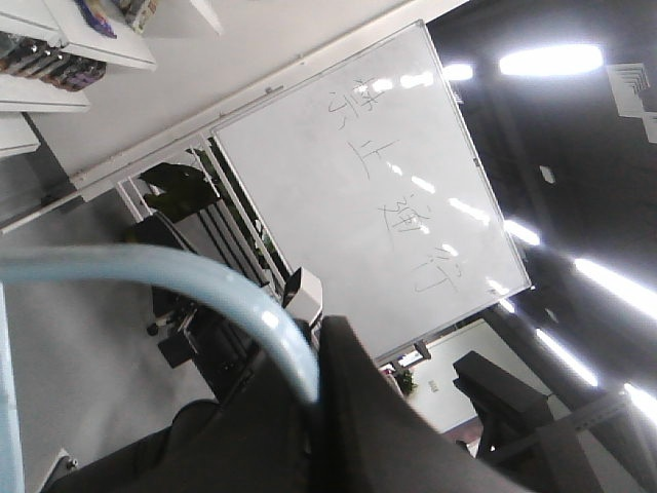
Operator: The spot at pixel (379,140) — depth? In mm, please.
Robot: Around 1954 mm.
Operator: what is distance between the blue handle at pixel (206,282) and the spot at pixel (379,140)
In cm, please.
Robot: Best guess: 191.9 cm.
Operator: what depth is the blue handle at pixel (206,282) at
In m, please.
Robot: It's 0.085 m away.
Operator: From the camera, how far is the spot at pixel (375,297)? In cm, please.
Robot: 210.4 cm from the camera.
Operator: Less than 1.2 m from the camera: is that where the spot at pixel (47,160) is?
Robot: no
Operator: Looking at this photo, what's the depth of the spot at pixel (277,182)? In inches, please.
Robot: I'd say 76.7 in.
